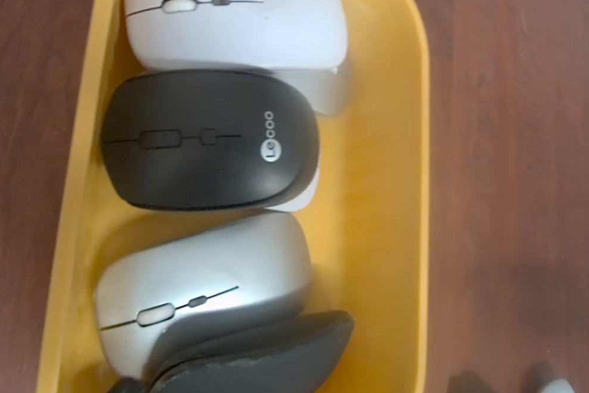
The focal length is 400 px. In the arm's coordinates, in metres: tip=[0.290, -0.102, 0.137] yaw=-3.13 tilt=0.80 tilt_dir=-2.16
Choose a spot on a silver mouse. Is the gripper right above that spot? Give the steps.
Silver mouse: at (208, 269)
Where the gripper would land: (191, 313)
Offset right in the image ≈ 0.007 m
Offset up in the image ≈ 0.018 m
Image right, in the arm's axes = (cos(yaw), sin(yaw)) = (cos(-3.13), sin(-3.13)) = (-1.000, -0.012)
Image up, in the arm's axes = (-sin(yaw), cos(yaw)) = (0.012, -1.000)
Move = offset right * image right + offset up * image up = 0.007 * (-1.000, -0.012) + 0.018 * (0.012, -1.000) = (-0.007, -0.018) m
New position = tip + move = (0.290, -0.102) + (-0.007, -0.018) = (0.283, -0.120) m
Distance to move = sqrt((-0.007)^2 + (-0.018)^2) = 0.019 m
Lined up (within 0.02 m)? 0.019 < 0.02, so yes
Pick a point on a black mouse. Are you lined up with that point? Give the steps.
Black mouse: at (208, 139)
Where the gripper would land: (191, 313)
Offset right in the image ≈ -0.004 m
Offset up in the image ≈ 0.069 m
Image right, in the arm's axes = (cos(yaw), sin(yaw)) = (cos(-3.13), sin(-3.13)) = (-1.000, -0.012)
Image up, in the arm's axes = (-sin(yaw), cos(yaw)) = (0.012, -1.000)
Move = offset right * image right + offset up * image up = -0.004 * (-1.000, -0.012) + 0.069 * (0.012, -1.000) = (0.005, -0.069) m
New position = tip + move = (0.290, -0.102) + (0.005, -0.069) = (0.295, -0.171) m
Distance to move = sqrt(0.005^2 + (-0.069)^2) = 0.069 m
Lined up (within 0.02 m)? 0.069 >= 0.02, so no
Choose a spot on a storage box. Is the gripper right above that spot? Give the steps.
Storage box: at (388, 195)
Where the gripper would land: (191, 313)
Offset right in the image ≈ 0.105 m
Offset up in the image ≈ 0.052 m
Image right, in the arm's axes = (cos(yaw), sin(yaw)) = (cos(-3.13), sin(-3.13)) = (-1.000, -0.012)
Image up, in the arm's axes = (-sin(yaw), cos(yaw)) = (0.012, -1.000)
Move = offset right * image right + offset up * image up = 0.105 * (-1.000, -0.012) + 0.052 * (0.012, -1.000) = (-0.104, -0.053) m
New position = tip + move = (0.290, -0.102) + (-0.104, -0.053) = (0.186, -0.155) m
Distance to move = sqrt((-0.104)^2 + (-0.053)^2) = 0.117 m
Lined up (within 0.02 m)? 0.117 >= 0.02, so no
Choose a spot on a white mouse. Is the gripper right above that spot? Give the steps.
White mouse: at (234, 10)
Where the gripper would land: (191, 313)
Offset right in the image ≈ 0.006 m
Offset up in the image ≈ 0.127 m
Image right, in the arm's axes = (cos(yaw), sin(yaw)) = (cos(-3.13), sin(-3.13)) = (-1.000, -0.012)
Image up, in the arm's axes = (-sin(yaw), cos(yaw)) = (0.012, -1.000)
Move = offset right * image right + offset up * image up = 0.006 * (-1.000, -0.012) + 0.127 * (0.012, -1.000) = (-0.004, -0.127) m
New position = tip + move = (0.290, -0.102) + (-0.004, -0.127) = (0.286, -0.229) m
Distance to move = sqrt((-0.004)^2 + (-0.127)^2) = 0.127 m
Lined up (within 0.02 m)? 0.127 >= 0.02, so no
